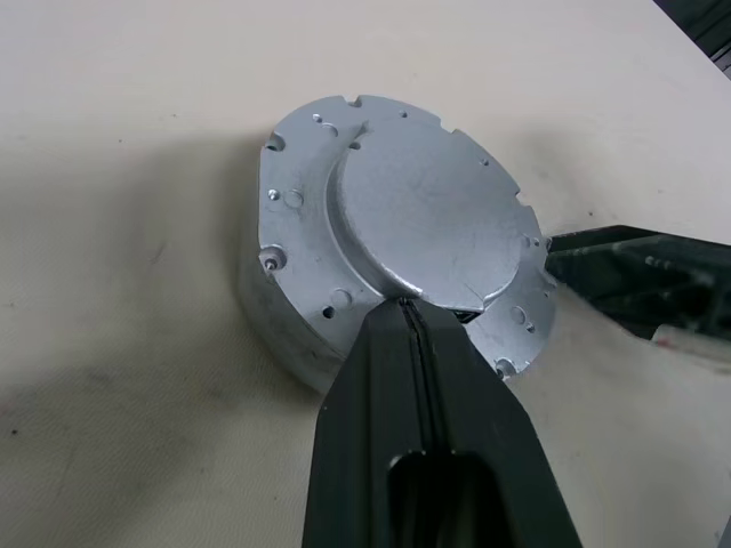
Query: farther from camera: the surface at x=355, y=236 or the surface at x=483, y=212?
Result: The surface at x=483, y=212.
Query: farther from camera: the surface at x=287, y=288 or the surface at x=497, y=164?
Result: The surface at x=497, y=164.
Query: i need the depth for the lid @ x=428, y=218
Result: Approximately 11.1 centimeters.
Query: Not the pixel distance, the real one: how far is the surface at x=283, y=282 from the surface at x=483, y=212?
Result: Approximately 5.9 centimeters.
